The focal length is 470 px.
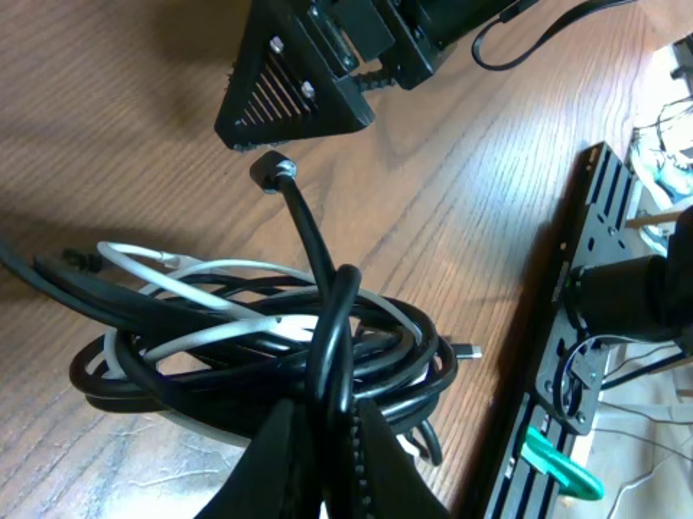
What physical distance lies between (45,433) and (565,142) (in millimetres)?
511

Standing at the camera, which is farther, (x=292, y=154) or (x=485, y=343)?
(x=485, y=343)

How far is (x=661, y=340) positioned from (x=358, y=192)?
23.5 cm

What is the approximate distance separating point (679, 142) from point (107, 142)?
288.7 cm

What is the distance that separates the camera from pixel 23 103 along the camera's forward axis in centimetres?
22.2

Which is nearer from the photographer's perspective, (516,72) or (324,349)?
(324,349)

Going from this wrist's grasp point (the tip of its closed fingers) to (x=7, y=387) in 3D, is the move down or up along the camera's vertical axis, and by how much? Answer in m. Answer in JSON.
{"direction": "down", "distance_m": 0.021}

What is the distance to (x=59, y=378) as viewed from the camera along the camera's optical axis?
0.203 m

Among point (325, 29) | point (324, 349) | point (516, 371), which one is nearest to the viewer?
point (324, 349)

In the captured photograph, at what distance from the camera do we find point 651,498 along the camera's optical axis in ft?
6.257

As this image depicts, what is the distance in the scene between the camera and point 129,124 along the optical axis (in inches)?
9.77

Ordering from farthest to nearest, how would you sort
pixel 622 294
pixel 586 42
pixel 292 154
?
pixel 586 42 → pixel 622 294 → pixel 292 154

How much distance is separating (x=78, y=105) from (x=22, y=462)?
6.75 inches

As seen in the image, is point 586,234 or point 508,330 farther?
point 586,234

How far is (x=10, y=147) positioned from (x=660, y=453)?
8.179ft

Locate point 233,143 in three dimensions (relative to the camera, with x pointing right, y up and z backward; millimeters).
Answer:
(-54, 55, -219)

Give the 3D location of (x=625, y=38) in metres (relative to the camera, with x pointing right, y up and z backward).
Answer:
(0.387, 0.308, -0.663)

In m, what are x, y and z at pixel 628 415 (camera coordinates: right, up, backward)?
(1.154, -0.642, -1.955)

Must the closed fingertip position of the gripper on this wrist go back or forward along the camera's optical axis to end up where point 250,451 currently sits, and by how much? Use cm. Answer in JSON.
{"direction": "back", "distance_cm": 2.5}

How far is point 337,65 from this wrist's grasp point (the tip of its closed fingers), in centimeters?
13.8

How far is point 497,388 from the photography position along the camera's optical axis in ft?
1.168

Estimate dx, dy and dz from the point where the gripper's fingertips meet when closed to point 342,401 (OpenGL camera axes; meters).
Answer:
(0.004, 0.007, 0.006)

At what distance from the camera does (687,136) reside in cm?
249.0

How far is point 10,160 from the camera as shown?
0.213 meters

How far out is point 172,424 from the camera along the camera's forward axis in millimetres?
225

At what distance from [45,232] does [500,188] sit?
348mm

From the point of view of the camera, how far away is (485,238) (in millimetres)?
391
